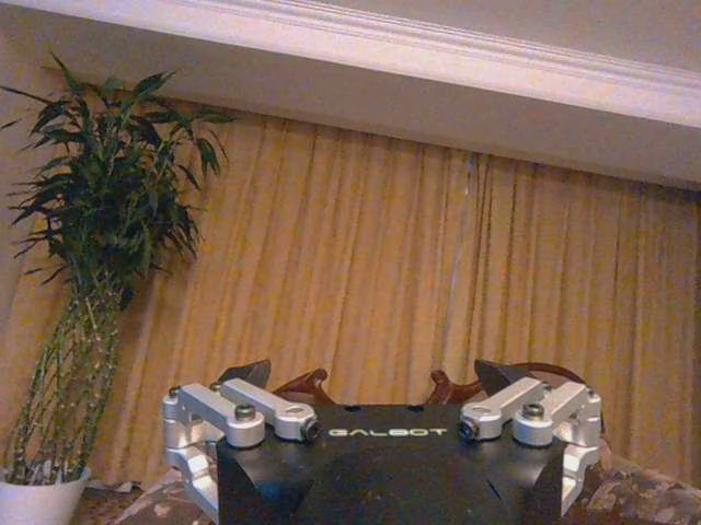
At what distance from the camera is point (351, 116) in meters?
2.478

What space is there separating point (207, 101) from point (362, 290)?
146.4cm

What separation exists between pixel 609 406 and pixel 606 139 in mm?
1504

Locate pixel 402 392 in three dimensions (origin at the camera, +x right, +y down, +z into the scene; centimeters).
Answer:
(29.8, 73.2, 252.3)

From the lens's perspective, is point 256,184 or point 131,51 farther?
point 256,184

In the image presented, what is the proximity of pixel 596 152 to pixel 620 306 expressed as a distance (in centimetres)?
98.8

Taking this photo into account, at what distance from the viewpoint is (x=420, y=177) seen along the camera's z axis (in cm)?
272.2

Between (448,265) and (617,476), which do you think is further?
(448,265)

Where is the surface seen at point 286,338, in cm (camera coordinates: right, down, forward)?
(-38.2, 41.7, 252.6)

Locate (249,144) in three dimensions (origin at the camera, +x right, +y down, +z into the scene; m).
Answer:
(-0.641, -0.767, 2.689)

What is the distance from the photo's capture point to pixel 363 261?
2.617 m

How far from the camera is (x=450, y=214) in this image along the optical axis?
269.8cm

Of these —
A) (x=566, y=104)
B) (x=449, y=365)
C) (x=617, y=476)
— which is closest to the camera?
(x=617, y=476)

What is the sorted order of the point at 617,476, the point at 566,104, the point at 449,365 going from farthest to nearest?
1. the point at 449,365
2. the point at 566,104
3. the point at 617,476

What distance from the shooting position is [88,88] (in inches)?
99.35

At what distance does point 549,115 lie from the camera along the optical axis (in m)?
2.092

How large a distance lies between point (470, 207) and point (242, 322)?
1.571m

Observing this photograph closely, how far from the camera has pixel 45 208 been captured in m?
1.835

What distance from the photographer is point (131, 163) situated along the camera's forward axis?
1834 mm

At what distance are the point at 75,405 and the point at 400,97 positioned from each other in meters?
2.077

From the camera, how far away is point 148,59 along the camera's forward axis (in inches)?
85.57

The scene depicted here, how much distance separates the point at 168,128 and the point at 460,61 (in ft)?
5.388

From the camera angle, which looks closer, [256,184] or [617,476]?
[617,476]
